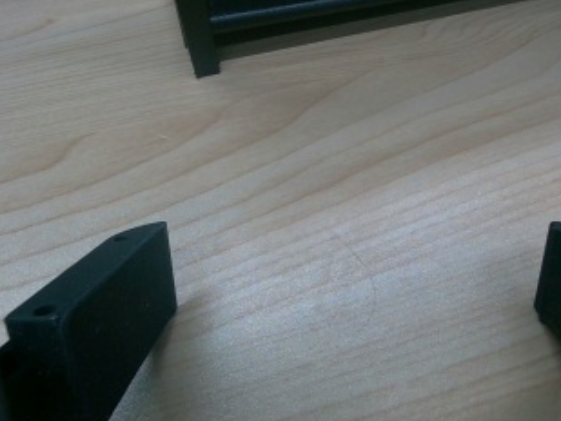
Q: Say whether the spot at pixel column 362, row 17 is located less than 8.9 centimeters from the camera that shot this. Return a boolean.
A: false
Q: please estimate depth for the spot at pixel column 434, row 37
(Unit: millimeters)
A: about 173 millimeters
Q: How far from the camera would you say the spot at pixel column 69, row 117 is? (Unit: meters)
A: about 0.158 meters
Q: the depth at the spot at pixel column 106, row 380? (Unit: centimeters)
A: about 6.7 centimeters
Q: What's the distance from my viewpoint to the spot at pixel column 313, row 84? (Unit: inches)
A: about 6.2 inches
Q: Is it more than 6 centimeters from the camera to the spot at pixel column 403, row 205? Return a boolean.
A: true
